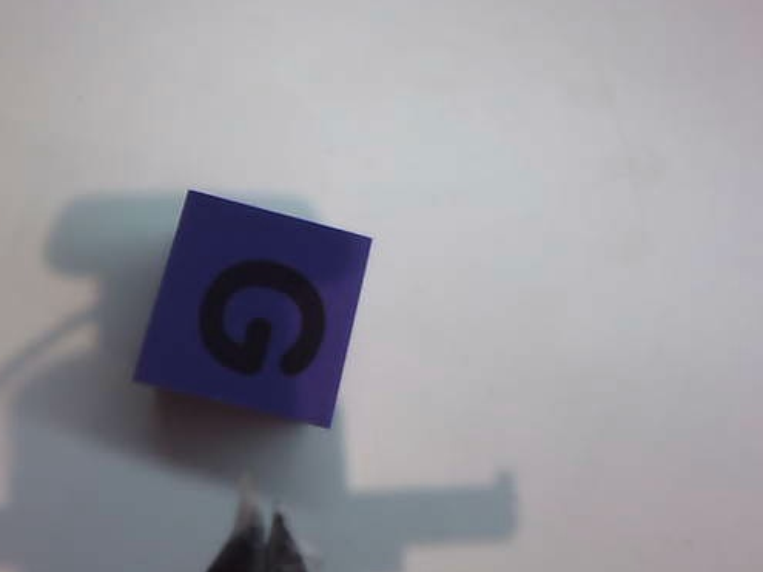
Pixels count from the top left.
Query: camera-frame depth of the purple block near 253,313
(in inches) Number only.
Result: 7.0
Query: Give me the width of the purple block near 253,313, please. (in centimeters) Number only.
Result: 5.0
